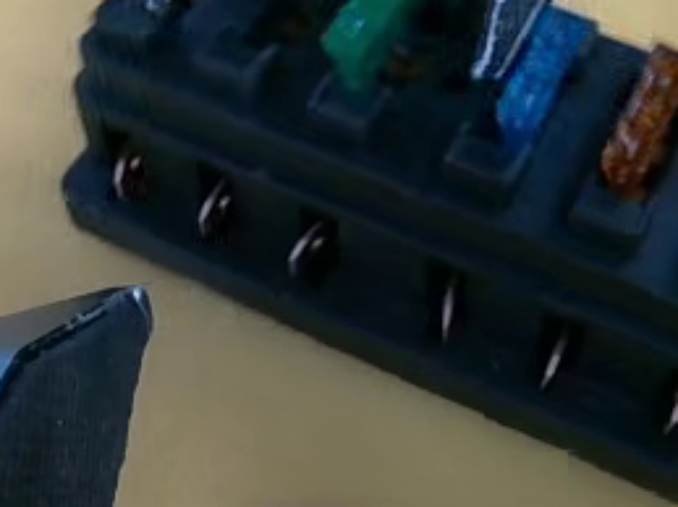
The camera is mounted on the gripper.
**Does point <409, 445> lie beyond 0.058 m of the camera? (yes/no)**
Yes

